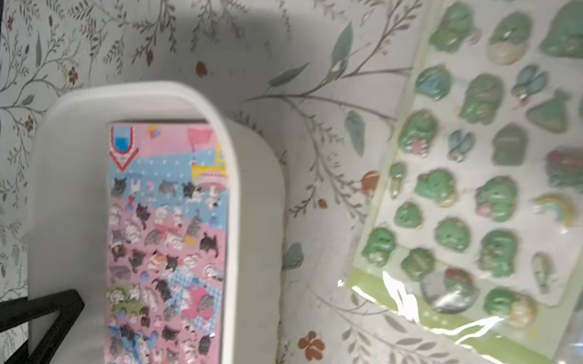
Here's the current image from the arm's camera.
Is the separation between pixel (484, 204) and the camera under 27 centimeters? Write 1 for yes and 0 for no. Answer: 1
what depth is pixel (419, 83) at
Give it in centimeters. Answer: 19.5 centimeters
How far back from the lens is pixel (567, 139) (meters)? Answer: 0.160 meters
